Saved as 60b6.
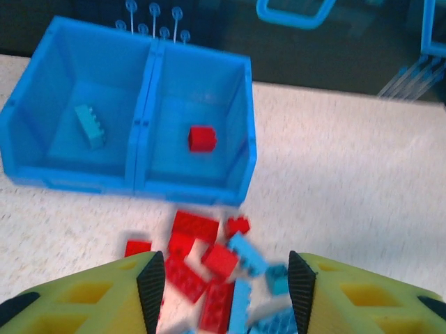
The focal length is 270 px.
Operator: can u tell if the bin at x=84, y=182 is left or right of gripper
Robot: Left
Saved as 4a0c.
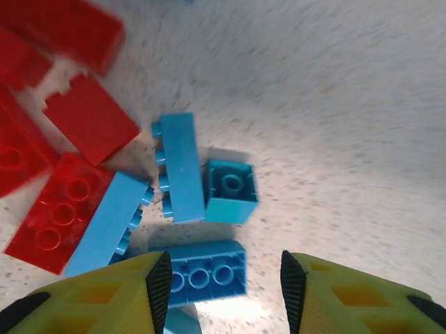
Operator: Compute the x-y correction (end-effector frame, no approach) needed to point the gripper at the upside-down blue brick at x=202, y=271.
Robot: 1.6cm left, then 6.9cm down
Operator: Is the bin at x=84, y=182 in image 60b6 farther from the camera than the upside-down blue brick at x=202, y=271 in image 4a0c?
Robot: Yes
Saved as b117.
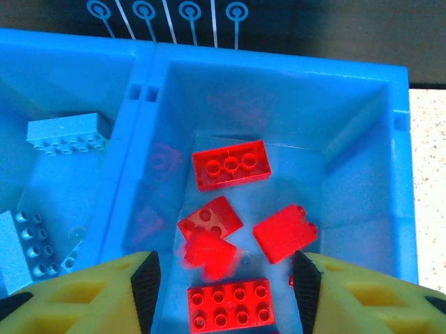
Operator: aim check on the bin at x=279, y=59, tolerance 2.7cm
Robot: No
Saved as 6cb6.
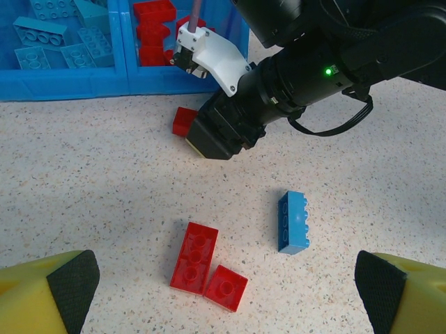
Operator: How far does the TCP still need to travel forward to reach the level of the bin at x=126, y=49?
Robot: 25.9cm
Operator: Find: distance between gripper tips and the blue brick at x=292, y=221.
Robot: 21.1cm
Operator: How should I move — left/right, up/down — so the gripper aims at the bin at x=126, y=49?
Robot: 11.4cm left, then 5.3cm up
